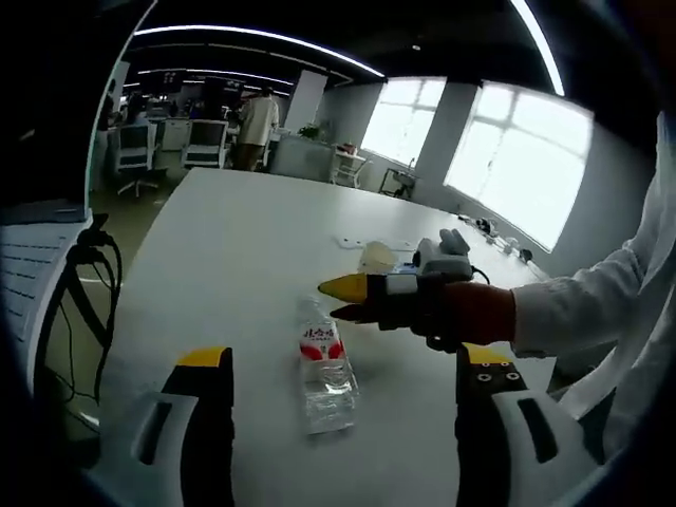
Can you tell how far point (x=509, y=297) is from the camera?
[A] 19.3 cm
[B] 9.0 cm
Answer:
A
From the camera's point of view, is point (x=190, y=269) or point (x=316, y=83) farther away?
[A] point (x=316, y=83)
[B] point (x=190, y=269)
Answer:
A
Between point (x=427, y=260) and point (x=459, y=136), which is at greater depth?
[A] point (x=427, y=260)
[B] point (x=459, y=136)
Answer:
B
